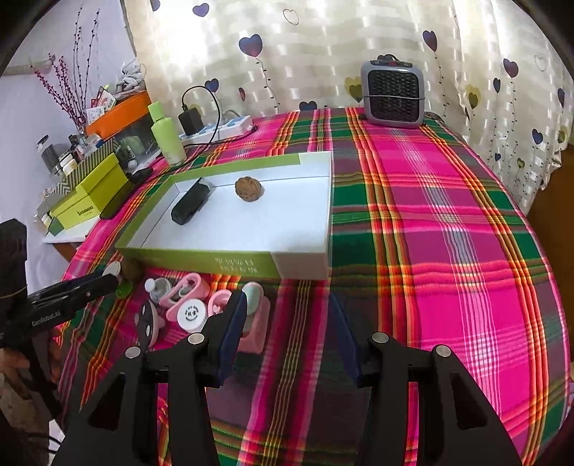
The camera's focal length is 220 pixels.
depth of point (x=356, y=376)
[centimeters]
6.4 cm
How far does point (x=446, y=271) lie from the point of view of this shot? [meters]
0.144 m
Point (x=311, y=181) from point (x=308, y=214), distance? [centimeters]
6.0 cm
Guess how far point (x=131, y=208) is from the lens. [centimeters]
34.6 cm
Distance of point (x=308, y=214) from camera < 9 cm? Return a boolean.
False
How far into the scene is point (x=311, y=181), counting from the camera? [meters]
0.259 m
